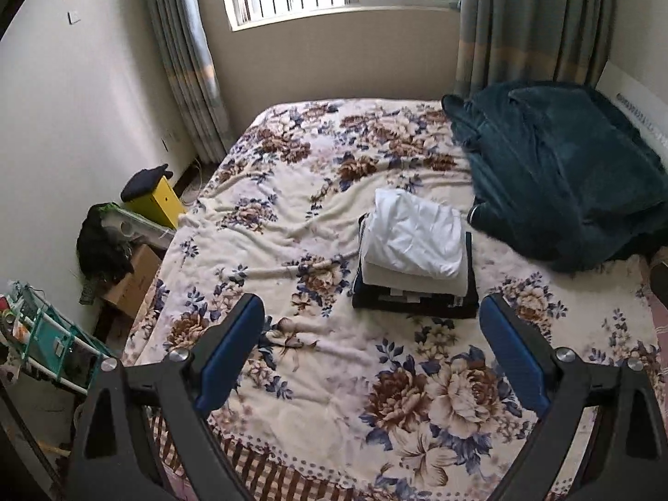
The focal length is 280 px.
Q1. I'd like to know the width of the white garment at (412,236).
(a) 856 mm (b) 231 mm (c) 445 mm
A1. b

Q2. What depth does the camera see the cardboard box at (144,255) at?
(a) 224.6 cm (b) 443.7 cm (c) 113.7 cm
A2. c

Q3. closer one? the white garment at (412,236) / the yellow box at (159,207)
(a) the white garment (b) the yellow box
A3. a

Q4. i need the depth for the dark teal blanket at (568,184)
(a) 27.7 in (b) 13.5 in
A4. a

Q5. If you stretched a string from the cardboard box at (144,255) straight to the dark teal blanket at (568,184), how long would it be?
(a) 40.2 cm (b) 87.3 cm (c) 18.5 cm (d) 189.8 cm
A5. d

